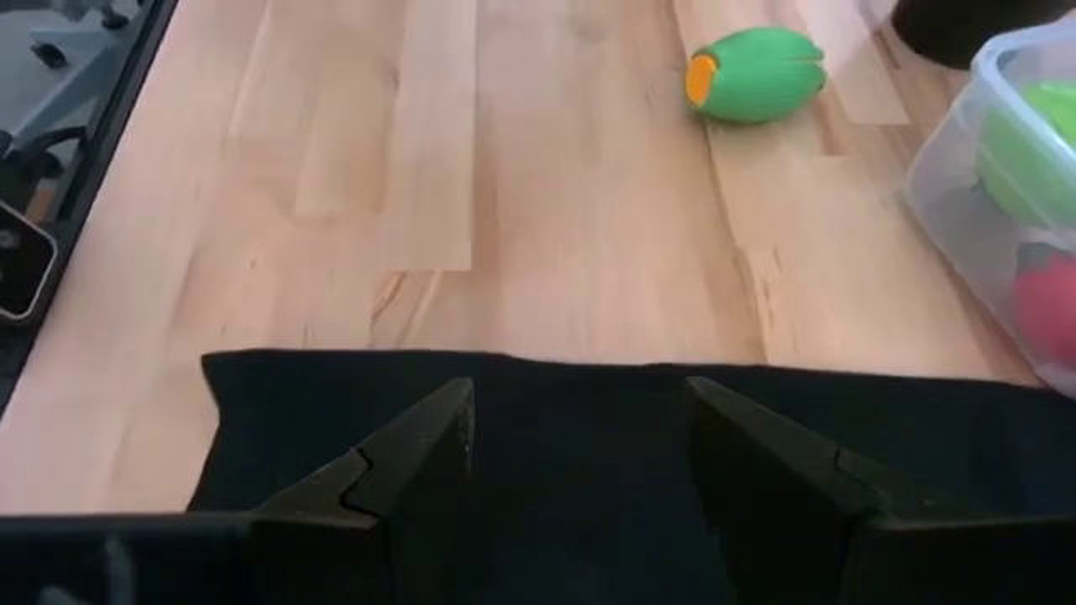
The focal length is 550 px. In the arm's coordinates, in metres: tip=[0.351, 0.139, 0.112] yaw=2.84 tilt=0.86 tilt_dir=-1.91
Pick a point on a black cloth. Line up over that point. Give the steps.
Black cloth: pixel (555, 439)
Where the gripper would land: (552, 496)
Offset right in the picture ≈ 0.001 m
Offset up in the picture ≈ 0.022 m
Picture right, in the arm's axes = (cos(yaw), sin(yaw)) = (cos(2.84), sin(2.84)) = (-0.955, 0.297)
Picture up, in the arm's axes = (-sin(yaw), cos(yaw)) = (-0.297, -0.955)
Move = offset right * picture right + offset up * picture up = 0.001 * (-0.955, 0.297) + 0.022 * (-0.297, -0.955) = (-0.007, -0.021) m
New position = tip + move = (0.351, 0.139) + (-0.007, -0.021) = (0.344, 0.118) m
Distance to move = sqrt((-0.007)^2 + (-0.021)^2) = 0.022 m
Lined up before moving (within 0.02 m)? 0.022 >= 0.02, so no
